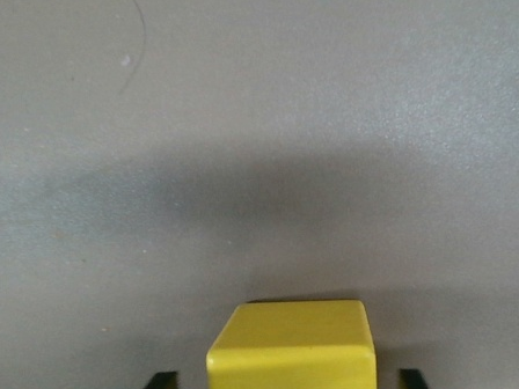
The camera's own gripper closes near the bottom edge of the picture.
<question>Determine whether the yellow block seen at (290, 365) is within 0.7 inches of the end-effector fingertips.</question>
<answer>Nope</answer>
